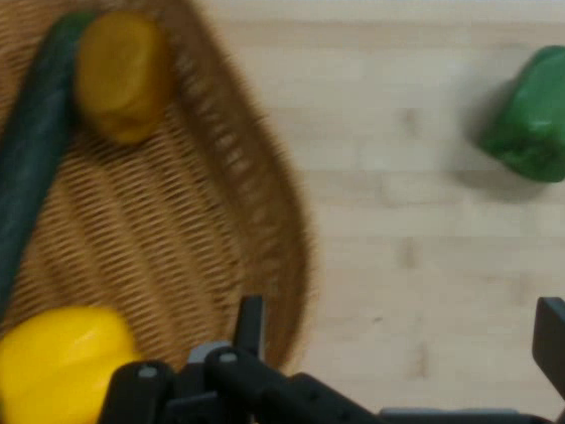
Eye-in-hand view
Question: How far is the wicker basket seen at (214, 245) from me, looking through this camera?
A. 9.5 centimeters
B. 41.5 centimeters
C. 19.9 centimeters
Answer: B

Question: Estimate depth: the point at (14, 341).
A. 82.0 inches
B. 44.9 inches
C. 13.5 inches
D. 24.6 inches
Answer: C

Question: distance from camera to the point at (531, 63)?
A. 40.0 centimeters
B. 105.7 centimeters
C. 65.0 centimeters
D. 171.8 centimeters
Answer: A

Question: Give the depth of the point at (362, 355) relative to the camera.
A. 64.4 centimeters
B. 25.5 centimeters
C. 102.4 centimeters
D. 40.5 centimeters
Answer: D

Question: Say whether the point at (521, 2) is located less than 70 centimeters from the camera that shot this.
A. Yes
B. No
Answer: A

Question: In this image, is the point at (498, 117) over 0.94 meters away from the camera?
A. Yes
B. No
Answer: B

